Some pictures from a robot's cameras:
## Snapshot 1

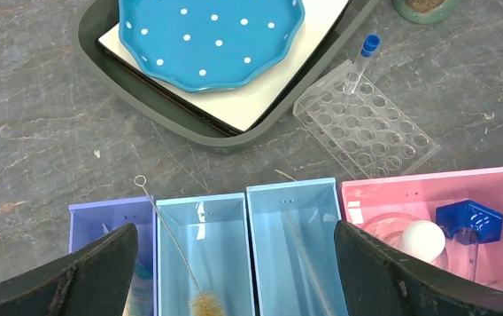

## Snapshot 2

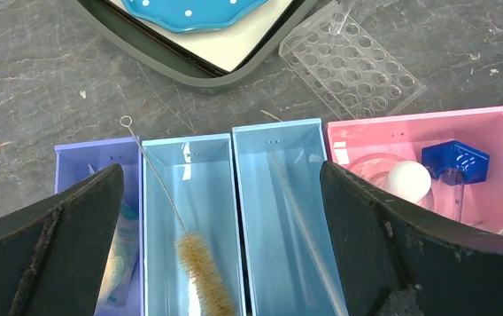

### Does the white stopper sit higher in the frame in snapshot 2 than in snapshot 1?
yes

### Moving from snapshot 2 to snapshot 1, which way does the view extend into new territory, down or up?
up

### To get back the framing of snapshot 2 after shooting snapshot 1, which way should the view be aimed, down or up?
down

